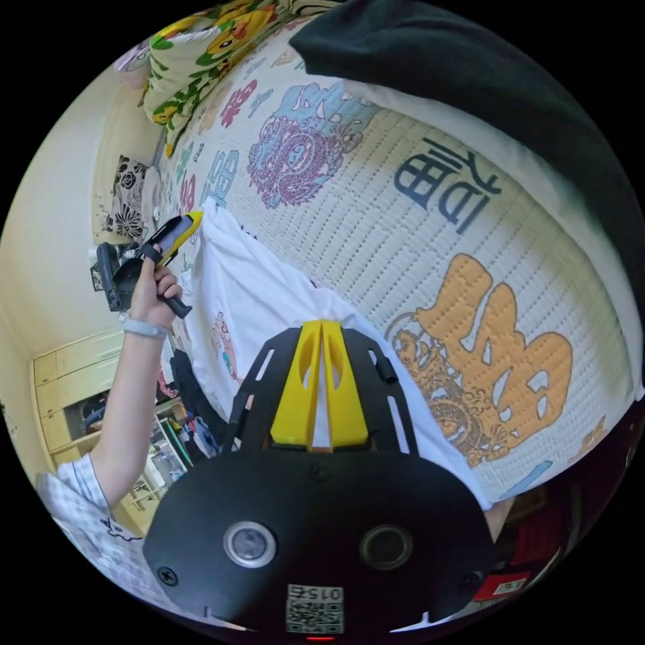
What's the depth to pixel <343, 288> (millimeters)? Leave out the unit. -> 142
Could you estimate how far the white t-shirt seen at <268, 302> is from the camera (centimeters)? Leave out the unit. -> 19.8
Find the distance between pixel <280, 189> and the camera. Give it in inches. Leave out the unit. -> 5.9
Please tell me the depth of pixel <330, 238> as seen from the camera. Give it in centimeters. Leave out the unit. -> 13.6
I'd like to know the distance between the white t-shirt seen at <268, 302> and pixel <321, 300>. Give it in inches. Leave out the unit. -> 2.8
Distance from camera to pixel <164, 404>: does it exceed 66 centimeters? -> yep
